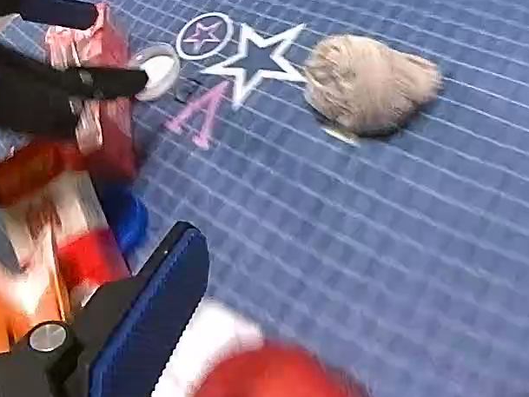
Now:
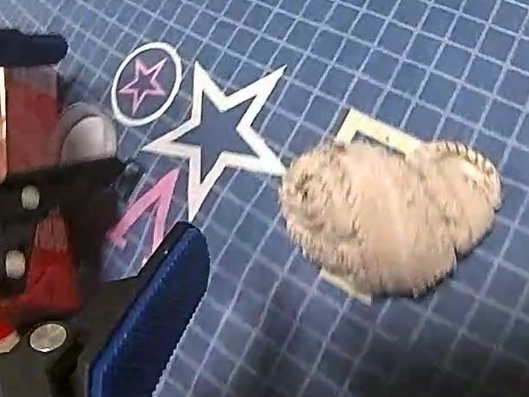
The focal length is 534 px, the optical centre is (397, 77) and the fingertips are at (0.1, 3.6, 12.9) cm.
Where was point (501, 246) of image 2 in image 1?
[443, 112]
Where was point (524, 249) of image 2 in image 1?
[457, 113]
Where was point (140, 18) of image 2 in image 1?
out of view
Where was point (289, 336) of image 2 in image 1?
[297, 170]
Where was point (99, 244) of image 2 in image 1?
[159, 133]
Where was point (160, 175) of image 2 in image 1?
[213, 86]
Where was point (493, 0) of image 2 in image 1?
out of view
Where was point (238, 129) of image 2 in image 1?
[272, 57]
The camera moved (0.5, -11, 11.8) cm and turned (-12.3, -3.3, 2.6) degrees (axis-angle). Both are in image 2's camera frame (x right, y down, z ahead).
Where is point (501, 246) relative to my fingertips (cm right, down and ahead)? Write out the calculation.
In image 1: (443, 112)
Lens distortion: small
With the camera's turn undone = (443, 112) rotated by (12.3, 3.3, -2.6) degrees = (474, -6)
Shift in y = -6 − 246 = -252 px
Pixels from centre = -6 − 77 = -83 px
Depth = (focal length × move down − pixels from centre × move ahead) / shift = (534 × (-11) − (-83) × 11.8) / (-252) = (-5874 − (-979.4)) / (-252) = -4894.6 / (-252) = 19.4 cm
Right of the camera ≈ 4.0 cm
Down from the camera ≈ 6.4 cm
Offset = (right, down, depth) − fingertips = (4.0, 6.4, 19.4) − (0.1, 3.6, 12.9) = (3.9, 2.8, 6.5) cm
Would closing now pinch that exact spot? no
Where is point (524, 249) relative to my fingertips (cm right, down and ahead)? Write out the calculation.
In image 1: (457, 113)
Lens distortion: large, but it mostly cancels out here
With the camera's turn undone = (457, 113) rotated by (12.3, 3.3, -2.6) degrees = (488, -6)
Shift in y = -6 − 249 = -255 px
Pixels from centre = -6 − 77 = -83 px
Depth = (focal length × move down − pixels from centre × move ahead) / shift = (534 × (-11) − (-83) × 11.8) / (-255) = (-5874 − (-979.4)) / (-255) = -4894.6 / (-255) = 19.2 cm
Right of the camera ≈ 4.8 cm
Down from the camera ≈ 6.6 cm
Offset = (right, down, depth) − fingertips = (4.8, 6.6, 19.2) − (0.1, 3.6, 12.9) = (4.7, 3.0, 6.3) cm
Would closing now pinch that exact spot? no
